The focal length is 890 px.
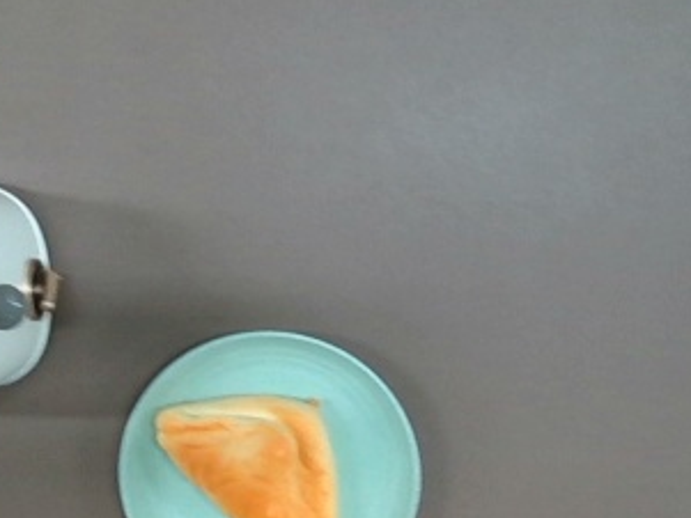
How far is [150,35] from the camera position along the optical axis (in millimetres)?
578

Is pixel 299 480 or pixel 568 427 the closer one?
pixel 299 480

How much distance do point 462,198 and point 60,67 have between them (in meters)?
0.274

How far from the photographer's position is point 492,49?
1.915 feet

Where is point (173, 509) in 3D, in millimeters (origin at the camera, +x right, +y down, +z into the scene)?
(-118, 172, 589)

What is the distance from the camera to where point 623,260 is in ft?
1.946

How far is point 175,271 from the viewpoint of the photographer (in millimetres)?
588

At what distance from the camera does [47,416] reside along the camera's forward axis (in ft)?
1.942

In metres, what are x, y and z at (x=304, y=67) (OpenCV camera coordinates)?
(-0.027, -0.122, 0.582)

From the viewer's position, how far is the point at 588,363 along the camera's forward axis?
59.7 cm

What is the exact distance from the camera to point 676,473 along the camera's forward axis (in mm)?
603

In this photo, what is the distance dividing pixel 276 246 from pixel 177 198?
0.072 meters

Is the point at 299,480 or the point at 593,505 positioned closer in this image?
the point at 299,480

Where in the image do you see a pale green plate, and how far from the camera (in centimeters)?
[379, 477], 58.9 centimeters

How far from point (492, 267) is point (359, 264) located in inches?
3.46

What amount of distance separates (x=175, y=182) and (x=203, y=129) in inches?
1.52

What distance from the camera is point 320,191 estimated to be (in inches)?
23.10
